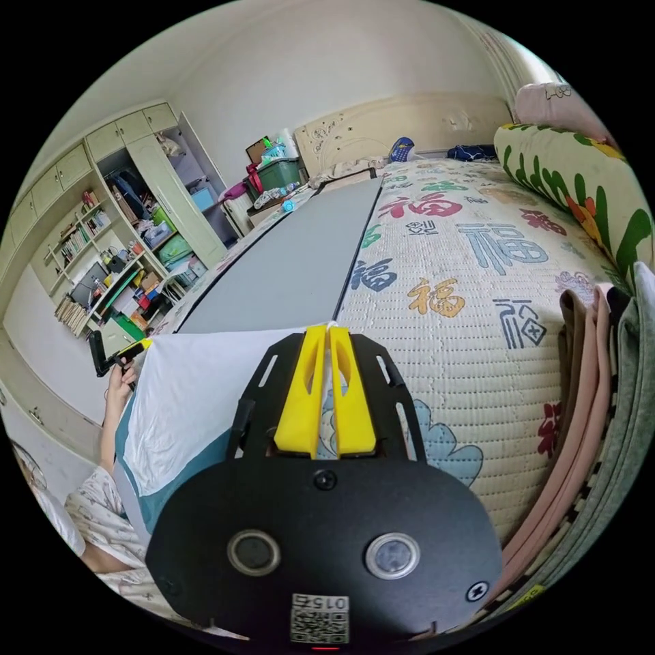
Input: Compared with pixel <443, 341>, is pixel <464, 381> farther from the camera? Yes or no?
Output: no
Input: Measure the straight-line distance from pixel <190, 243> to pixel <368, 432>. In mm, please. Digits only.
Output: 3199
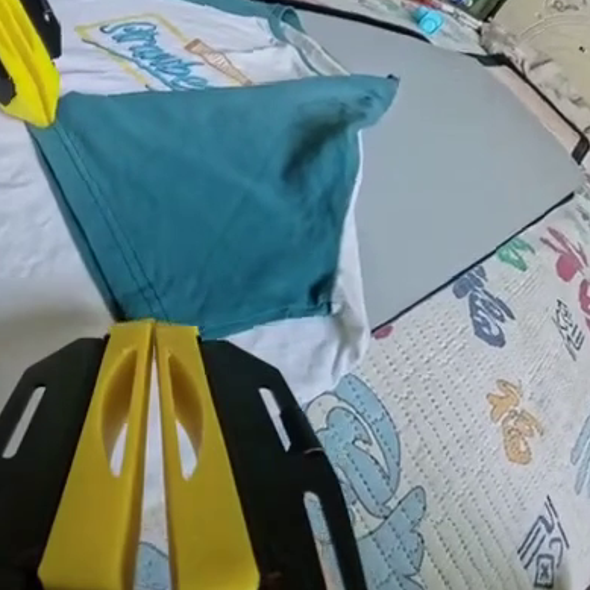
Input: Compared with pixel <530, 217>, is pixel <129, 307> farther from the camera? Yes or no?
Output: no
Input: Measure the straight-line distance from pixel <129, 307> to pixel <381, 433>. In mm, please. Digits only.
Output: 195
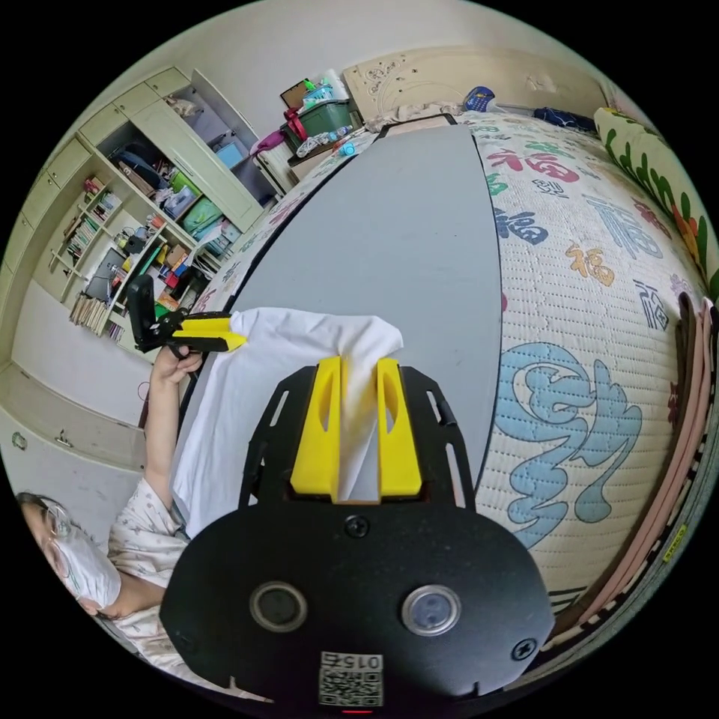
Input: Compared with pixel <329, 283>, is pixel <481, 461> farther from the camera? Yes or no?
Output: no
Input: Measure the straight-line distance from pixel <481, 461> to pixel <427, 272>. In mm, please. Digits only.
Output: 217
